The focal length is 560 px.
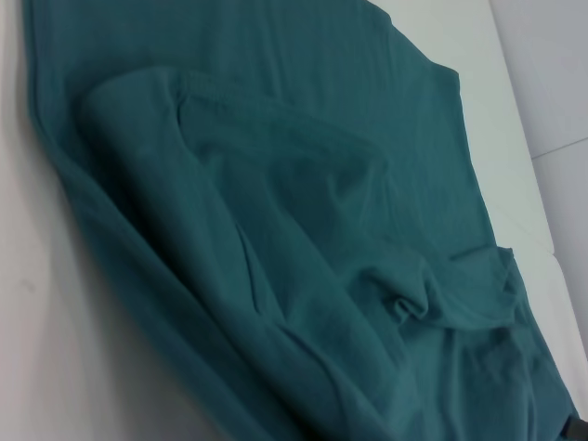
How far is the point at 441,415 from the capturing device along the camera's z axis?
1.219 feet

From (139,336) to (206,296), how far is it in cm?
2.9

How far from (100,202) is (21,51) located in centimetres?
6.4

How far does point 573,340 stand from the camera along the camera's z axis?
2.545 ft

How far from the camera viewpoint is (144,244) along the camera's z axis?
215 mm

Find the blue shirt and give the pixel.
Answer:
[304, 239]

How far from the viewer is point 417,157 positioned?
1.686 ft

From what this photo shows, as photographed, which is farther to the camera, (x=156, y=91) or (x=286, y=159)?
(x=286, y=159)

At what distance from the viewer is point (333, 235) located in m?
0.33

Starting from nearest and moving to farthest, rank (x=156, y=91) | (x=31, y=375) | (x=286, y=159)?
(x=31, y=375), (x=156, y=91), (x=286, y=159)

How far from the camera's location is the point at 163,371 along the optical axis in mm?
219

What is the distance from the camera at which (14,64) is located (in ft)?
0.69

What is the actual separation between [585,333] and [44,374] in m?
0.84

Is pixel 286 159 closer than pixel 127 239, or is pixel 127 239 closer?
pixel 127 239

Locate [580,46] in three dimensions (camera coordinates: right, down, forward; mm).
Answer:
(474, -288, 954)

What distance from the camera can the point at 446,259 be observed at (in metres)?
0.48

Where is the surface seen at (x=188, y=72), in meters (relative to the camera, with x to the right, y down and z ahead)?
(-0.052, -0.073, 0.281)

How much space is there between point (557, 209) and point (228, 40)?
0.75 meters
